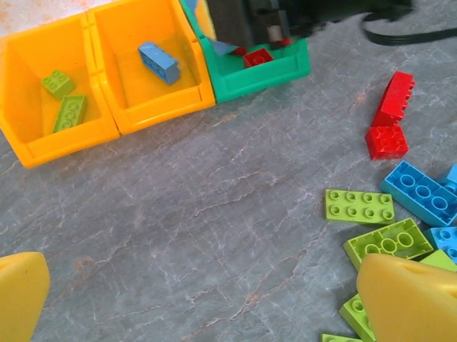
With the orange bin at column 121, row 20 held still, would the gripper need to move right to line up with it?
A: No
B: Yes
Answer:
A
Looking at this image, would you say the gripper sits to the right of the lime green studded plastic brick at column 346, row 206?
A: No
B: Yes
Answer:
A
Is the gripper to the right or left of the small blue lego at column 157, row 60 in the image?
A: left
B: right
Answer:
B
